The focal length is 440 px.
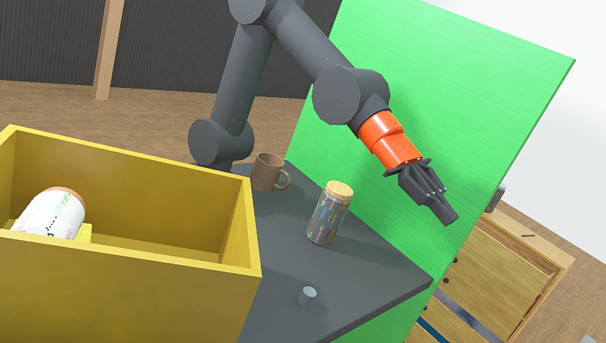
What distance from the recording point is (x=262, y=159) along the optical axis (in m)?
1.146

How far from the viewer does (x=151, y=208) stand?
767 millimetres

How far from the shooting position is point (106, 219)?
30.03 inches

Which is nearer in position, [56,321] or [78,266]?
[78,266]

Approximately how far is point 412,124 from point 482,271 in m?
1.189

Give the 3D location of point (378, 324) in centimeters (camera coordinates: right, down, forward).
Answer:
(19.7, 39.9, 115.2)

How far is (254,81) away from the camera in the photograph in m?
0.904

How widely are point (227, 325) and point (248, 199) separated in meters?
0.207

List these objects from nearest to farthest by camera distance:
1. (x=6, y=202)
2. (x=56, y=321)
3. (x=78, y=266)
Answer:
(x=78, y=266)
(x=56, y=321)
(x=6, y=202)

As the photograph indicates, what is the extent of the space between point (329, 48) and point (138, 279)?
50.0 centimetres

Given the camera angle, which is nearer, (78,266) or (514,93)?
(78,266)

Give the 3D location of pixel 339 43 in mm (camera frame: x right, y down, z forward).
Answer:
(98, -339, 1170)

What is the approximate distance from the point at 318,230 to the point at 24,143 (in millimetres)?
573

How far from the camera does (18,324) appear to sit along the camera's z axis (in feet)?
1.749

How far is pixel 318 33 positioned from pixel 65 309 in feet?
1.929

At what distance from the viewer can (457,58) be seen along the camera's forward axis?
0.954 metres

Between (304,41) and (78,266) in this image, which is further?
(304,41)

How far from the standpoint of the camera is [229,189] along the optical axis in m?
0.775

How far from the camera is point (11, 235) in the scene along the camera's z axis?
48.0cm

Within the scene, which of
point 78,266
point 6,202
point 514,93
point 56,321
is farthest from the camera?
point 514,93

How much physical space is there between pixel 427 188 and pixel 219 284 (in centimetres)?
35.6

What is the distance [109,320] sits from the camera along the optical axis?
55.4 centimetres

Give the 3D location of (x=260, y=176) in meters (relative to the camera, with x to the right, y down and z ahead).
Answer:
(-0.106, 0.012, 1.097)
